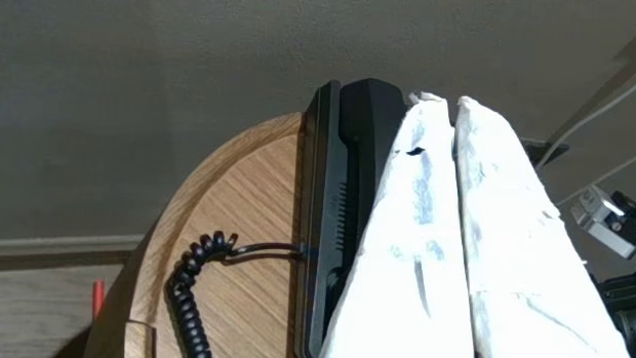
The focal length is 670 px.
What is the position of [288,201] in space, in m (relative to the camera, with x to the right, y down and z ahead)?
(-0.020, 0.017, 0.518)

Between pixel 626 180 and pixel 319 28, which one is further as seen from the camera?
pixel 626 180

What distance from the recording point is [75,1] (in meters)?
0.489

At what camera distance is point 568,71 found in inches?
29.67

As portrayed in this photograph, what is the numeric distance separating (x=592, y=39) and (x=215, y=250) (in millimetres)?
479

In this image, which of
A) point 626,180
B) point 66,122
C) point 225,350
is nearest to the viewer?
point 225,350

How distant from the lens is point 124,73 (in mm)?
579

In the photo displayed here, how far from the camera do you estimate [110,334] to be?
0.439 meters

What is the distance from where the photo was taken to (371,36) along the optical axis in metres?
0.605

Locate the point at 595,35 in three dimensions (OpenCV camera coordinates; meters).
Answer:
(0.304, -0.156, 0.693)

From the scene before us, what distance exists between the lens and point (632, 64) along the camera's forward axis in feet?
2.544

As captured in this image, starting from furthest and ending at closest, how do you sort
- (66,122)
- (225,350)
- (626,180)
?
1. (626,180)
2. (66,122)
3. (225,350)

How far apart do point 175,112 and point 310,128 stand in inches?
7.02

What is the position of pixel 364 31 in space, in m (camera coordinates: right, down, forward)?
(0.044, -0.133, 0.596)

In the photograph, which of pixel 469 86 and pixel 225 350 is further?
pixel 469 86

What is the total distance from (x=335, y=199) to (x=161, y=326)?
0.476 feet

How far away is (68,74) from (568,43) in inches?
19.52

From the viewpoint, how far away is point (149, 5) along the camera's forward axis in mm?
509

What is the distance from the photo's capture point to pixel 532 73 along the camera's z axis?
2.423 feet

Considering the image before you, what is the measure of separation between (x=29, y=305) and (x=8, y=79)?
21.24 inches

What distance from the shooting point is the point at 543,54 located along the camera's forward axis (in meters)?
0.704

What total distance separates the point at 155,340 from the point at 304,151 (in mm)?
186
